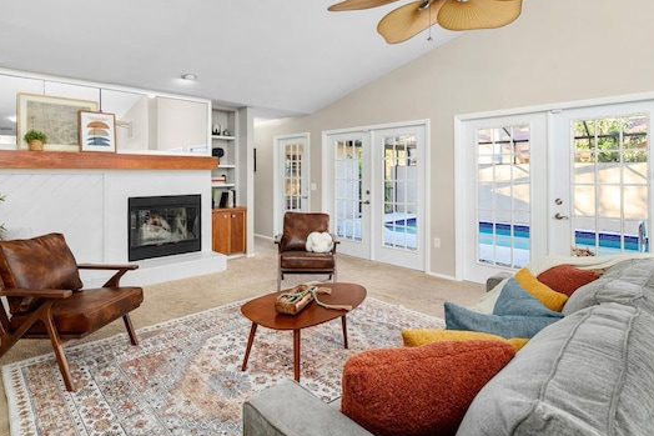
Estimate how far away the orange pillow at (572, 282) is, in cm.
196.8
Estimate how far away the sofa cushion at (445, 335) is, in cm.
117.1
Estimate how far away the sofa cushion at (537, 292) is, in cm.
179.6
